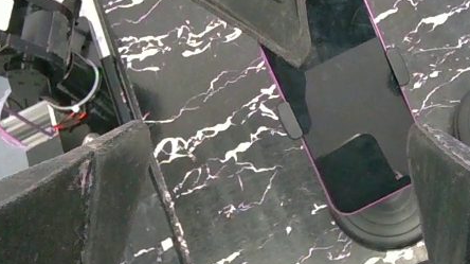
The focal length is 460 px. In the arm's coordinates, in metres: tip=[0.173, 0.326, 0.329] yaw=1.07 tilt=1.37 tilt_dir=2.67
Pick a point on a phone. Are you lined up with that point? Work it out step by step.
Phone: at (344, 111)
Spot straight below the gripper: (343, 256)
Gap right in the image ≈ 0.017 m
Gap up in the image ≈ 0.059 m
Image right, in the arm's axes = (cos(yaw), sin(yaw)) = (cos(1.07), sin(1.07)) = (0.480, 0.877)
Image up, in the arm's axes = (-sin(yaw), cos(yaw)) = (-0.877, 0.480)
Move = gap right * image right + gap up * image up = 0.017 * (0.480, 0.877) + 0.059 * (-0.877, 0.480) = (-0.044, 0.043) m
New position = tip + move = (0.173, 0.326) + (-0.044, 0.043) = (0.129, 0.369) m
Distance to move = sqrt((-0.044)^2 + 0.043^2) = 0.062 m
Lined up (within 0.02 m)? 0.062 >= 0.02, so no
